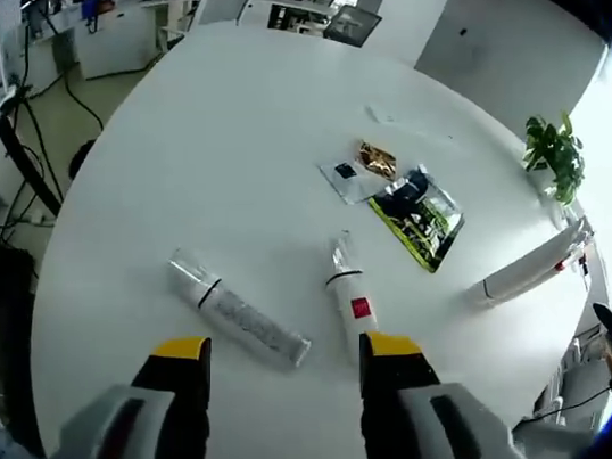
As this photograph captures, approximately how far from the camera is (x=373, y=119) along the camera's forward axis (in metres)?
0.39

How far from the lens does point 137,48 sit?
125.4 cm

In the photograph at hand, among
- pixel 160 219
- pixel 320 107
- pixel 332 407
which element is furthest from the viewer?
pixel 320 107

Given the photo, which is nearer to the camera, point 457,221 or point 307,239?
point 307,239

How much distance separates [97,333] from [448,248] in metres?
0.40

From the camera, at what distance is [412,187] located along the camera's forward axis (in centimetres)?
31.5

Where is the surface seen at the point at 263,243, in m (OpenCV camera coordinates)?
(-0.039, 0.012, 0.216)

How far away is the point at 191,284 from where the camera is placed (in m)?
0.18

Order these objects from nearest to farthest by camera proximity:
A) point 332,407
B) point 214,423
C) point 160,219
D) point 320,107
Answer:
point 214,423, point 332,407, point 160,219, point 320,107

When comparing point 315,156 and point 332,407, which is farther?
point 315,156

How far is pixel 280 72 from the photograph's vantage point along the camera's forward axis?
41.4 centimetres

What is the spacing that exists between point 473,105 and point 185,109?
1.30 metres

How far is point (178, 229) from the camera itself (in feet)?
0.66

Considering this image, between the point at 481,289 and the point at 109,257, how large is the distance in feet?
1.32

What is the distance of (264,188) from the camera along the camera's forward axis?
9.77 inches

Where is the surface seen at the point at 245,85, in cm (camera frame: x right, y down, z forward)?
(-10.2, -25.0, 35.4)

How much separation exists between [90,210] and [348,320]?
0.28 meters

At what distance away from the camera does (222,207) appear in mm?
223

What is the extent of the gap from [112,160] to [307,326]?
29.3cm

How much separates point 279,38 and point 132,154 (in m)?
0.63

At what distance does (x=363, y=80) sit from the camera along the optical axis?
50.5cm

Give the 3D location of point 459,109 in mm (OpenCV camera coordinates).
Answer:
(582, -438, 681)
